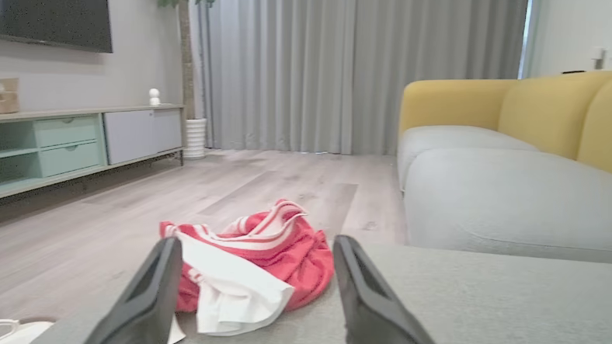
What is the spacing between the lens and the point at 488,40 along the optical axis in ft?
11.642

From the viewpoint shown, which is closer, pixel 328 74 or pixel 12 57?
pixel 12 57

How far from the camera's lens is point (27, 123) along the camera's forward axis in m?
1.728

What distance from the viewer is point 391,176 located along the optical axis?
281.9 cm

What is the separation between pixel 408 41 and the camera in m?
3.664

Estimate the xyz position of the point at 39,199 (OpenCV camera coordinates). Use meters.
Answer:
(-1.549, 0.146, 2.016)

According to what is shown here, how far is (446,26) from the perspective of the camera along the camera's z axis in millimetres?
3589

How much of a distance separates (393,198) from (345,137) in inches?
64.96

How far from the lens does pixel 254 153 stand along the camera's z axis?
3.836m

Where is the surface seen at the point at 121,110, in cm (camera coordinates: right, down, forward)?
(-115.0, -39.0, 230.1)

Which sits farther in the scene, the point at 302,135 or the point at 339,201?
the point at 302,135

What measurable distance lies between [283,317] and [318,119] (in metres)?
3.615

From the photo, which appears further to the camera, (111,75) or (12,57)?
(111,75)

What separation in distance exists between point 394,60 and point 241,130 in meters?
1.617

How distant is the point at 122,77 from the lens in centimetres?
283.4

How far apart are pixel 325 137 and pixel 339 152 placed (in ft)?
0.679

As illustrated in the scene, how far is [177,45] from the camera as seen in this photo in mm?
3601
